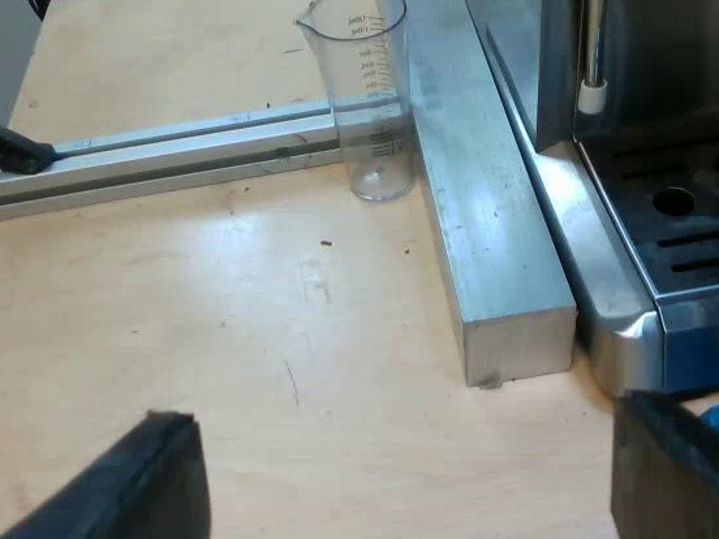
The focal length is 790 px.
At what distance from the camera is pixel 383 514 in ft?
1.130

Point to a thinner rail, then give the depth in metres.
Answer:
(160,160), 0.495 metres

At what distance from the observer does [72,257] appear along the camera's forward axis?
486mm

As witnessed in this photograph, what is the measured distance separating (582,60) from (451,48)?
13.0 centimetres

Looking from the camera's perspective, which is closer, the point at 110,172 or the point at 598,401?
the point at 598,401

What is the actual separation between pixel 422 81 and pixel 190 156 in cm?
15.0

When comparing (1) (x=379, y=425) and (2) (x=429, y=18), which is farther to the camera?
(2) (x=429, y=18)

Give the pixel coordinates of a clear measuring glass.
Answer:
(370, 86)

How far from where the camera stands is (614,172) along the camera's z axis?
1.268 feet

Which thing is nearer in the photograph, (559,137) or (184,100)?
(559,137)

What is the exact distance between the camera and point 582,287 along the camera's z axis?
1.151ft

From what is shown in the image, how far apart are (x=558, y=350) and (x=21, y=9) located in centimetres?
87.0

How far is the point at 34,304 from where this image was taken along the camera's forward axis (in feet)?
1.519

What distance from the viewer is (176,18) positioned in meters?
0.659

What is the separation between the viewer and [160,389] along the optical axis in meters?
0.408

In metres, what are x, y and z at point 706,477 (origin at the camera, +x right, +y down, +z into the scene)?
(0.039, 0.023, 0.088)

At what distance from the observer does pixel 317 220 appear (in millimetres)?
477

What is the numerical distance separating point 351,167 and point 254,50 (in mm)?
192

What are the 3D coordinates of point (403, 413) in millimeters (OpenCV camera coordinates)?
(21, 69, 378)
